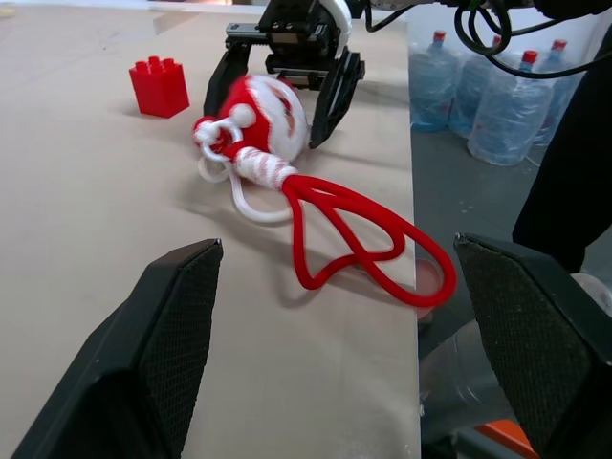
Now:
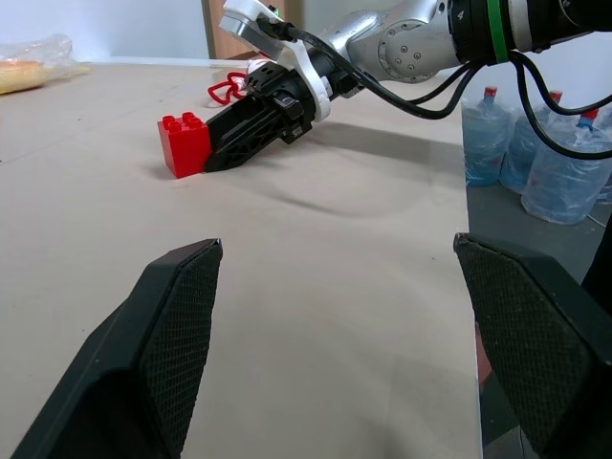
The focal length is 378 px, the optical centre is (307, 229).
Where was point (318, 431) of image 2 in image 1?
[291, 328]
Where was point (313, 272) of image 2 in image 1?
[277, 207]
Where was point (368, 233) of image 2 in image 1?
[324, 172]
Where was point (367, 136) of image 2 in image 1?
hidden
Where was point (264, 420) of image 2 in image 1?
[246, 323]
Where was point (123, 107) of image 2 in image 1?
[64, 55]
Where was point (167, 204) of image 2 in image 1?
[131, 153]
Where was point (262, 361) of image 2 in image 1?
[239, 281]
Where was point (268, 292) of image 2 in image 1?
[238, 226]
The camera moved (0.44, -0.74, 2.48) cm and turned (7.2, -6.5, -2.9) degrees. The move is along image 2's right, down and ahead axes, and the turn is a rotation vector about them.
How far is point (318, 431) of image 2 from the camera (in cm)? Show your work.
In image 1: (291, 328)
Lens distortion: small
Without the rotation = (291, 328) rotated by (-7.2, 6.5, 2.9) degrees = (328, 381)
Disparity in y = 381 - 431 = -50 px
Pixels from centre = 381 - 229 = 152 px
Depth = (focal length * move down - pixels from centre * move ahead) / disparity = (378 * (-0.74) - 152 * 2.48) / (-50) = (-279.72 - 376.96) / (-50) = -656.68 / (-50) = 13.1 cm
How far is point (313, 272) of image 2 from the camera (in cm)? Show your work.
In image 1: (277, 207)
Lens distortion: small
Without the rotation = (277, 207) rotated by (-7.2, 6.5, 2.9) degrees = (320, 254)
Disparity in y = 254 - 272 = -18 px
Pixels from centre = 254 - 229 = 25 px
Depth = (focal length * move down - pixels from centre * move ahead) / disparity = (378 * (-0.74) - 25 * 2.48) / (-18) = (-279.72 - 62) / (-18) = -341.72 / (-18) = 19.0 cm
